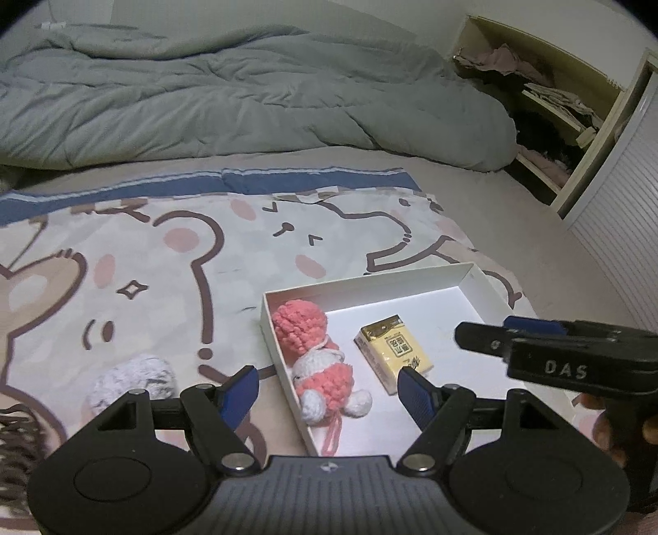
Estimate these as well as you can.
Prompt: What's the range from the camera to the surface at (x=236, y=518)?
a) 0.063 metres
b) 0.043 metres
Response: b) 0.043 metres

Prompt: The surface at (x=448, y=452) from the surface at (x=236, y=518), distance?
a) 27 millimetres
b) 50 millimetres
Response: b) 50 millimetres

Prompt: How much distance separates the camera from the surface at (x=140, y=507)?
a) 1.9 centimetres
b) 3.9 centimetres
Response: b) 3.9 centimetres

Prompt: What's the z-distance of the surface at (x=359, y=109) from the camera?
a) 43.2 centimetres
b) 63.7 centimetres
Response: b) 63.7 centimetres

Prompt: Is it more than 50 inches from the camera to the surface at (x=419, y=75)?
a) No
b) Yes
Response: a) No

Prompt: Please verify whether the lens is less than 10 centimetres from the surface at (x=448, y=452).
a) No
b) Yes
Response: b) Yes

